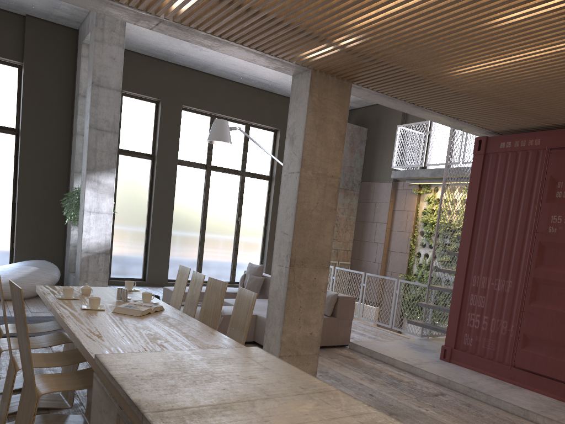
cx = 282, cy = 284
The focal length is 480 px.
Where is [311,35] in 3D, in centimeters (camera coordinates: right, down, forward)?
(23, -202, 391)

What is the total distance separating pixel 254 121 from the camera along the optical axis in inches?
482

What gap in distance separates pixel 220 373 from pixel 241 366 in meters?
0.19

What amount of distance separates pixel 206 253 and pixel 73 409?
848cm

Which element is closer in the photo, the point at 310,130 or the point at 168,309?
the point at 168,309

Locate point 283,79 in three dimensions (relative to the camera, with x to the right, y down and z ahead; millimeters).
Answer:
(32, -4777, 11272)

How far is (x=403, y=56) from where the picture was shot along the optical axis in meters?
4.13

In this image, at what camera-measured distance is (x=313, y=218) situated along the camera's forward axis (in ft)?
16.4

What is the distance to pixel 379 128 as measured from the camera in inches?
484

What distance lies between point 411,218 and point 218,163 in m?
4.93

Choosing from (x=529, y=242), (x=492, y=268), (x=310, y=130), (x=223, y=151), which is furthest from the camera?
(x=223, y=151)

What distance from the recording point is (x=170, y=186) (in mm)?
11352

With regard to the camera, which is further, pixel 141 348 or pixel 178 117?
pixel 178 117

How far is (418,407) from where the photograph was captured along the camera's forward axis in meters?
5.08

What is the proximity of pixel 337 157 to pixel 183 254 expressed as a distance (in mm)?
7614

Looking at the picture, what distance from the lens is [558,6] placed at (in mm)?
3052

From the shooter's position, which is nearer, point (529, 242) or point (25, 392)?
point (25, 392)

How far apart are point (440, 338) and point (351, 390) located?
3.66 meters

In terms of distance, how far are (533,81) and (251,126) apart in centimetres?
890

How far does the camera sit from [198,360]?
106 inches

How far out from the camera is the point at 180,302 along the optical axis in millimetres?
5004

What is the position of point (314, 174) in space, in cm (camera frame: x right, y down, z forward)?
(33, -113, 492)

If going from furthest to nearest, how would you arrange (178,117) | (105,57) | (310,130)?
1. (178,117)
2. (105,57)
3. (310,130)
